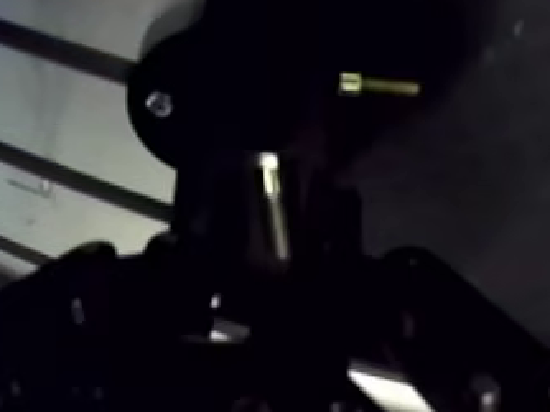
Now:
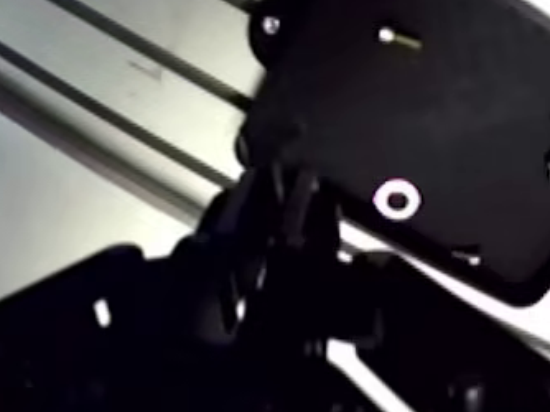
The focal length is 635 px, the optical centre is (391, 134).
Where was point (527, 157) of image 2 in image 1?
out of view
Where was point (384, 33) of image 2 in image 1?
[346, 83]
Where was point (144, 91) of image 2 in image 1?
[42, 215]
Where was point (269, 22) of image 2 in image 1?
[156, 101]
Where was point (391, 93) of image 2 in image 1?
[389, 170]
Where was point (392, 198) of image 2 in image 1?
hidden
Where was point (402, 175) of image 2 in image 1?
hidden
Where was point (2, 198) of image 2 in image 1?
out of view
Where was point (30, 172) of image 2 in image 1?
out of view
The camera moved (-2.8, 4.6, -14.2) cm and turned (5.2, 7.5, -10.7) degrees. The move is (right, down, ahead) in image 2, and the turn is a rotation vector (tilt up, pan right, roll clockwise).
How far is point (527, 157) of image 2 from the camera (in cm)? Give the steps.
Same point in image 1: out of view, so can't triangulate
Estimated depth ≈ 34.1 cm
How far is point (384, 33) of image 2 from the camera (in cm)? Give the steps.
Same point in image 1: (346, 83)
Lens distortion: small
Without the rotation = (346, 83) rotated by (-5.2, -7.5, 10.7) degrees = (267, 125)
Shift in x = 267 - 384 = -117 px
Pixels from centre = 267 - 391 = -124 px
Depth = (focal length × move right - pixels from centre × move ahead) / shift = (635 × (-2.8) - (-124) × (-14.2)) / (-117) = (-1778 - 1760.8) / (-117) = -3538.8 / (-117) = 30.2 cm
